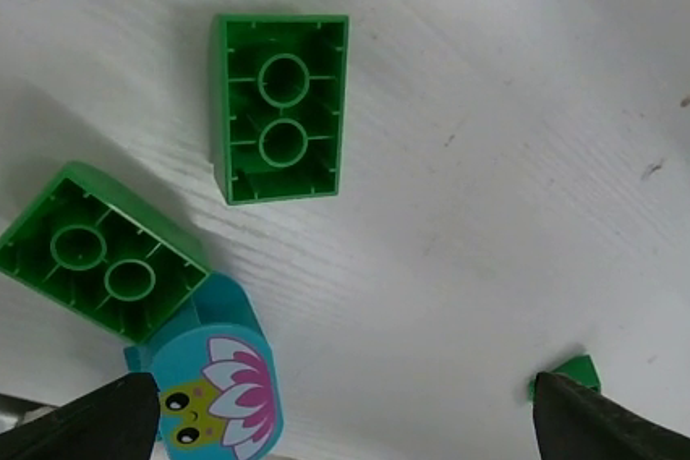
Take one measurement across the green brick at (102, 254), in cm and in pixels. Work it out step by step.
Real span ≈ 3.4 cm
Edge pixels: (66, 305), (142, 201)
Apparent span = √((142 - 66)² + (305 - 201)²) = 129 px
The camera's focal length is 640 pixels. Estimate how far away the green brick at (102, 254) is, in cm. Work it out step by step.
Distance from the camera = focal length × real span / apparent span = 640 × 3.4 / 129 = 16.9 cm
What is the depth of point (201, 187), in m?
0.187
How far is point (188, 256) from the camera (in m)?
0.172
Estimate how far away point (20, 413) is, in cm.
20.7
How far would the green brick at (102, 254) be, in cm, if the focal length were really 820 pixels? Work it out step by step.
Distance from the camera = focal length × real span / apparent span = 820 × 3.4 / 129 = 21.6 cm
